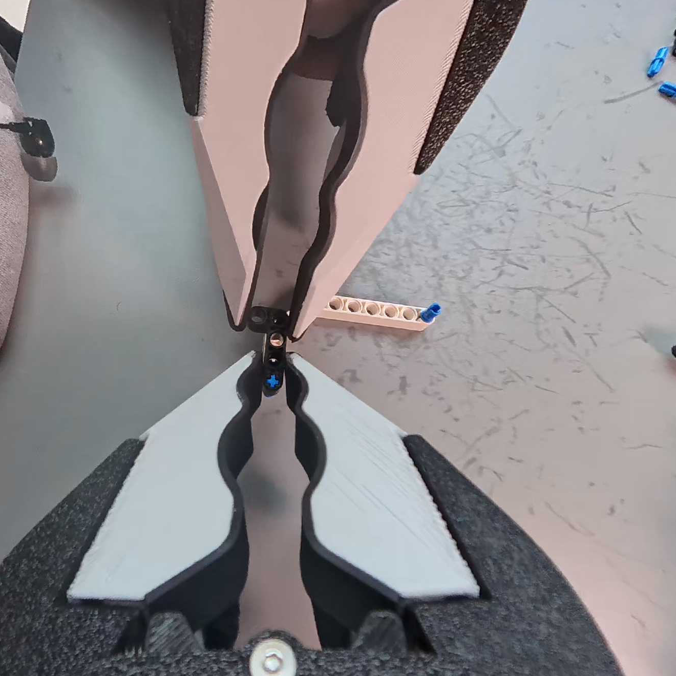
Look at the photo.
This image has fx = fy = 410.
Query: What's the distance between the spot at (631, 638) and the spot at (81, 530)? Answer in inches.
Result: 8.4 in.
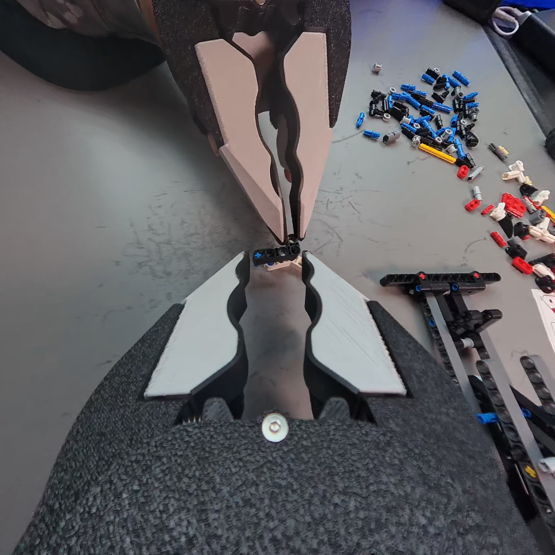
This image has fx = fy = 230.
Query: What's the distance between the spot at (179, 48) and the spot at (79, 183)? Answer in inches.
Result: 4.8 in.
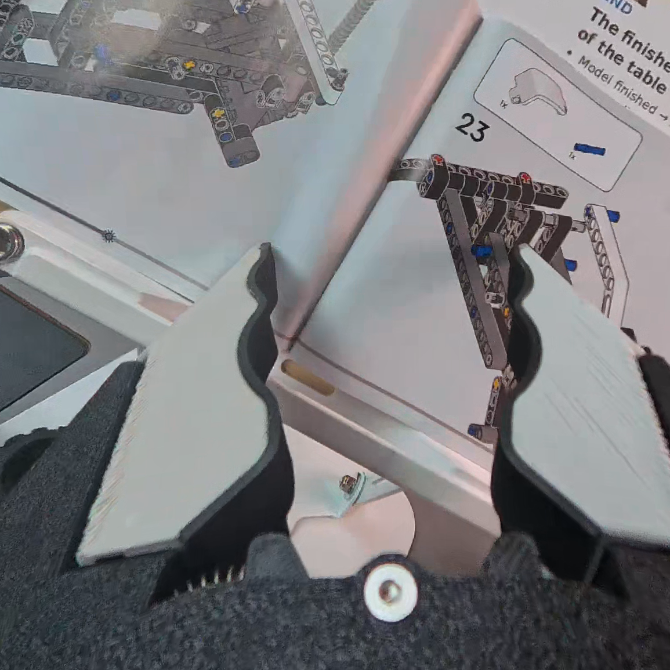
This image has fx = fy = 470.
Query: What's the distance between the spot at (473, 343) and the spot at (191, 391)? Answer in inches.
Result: 3.8 in.
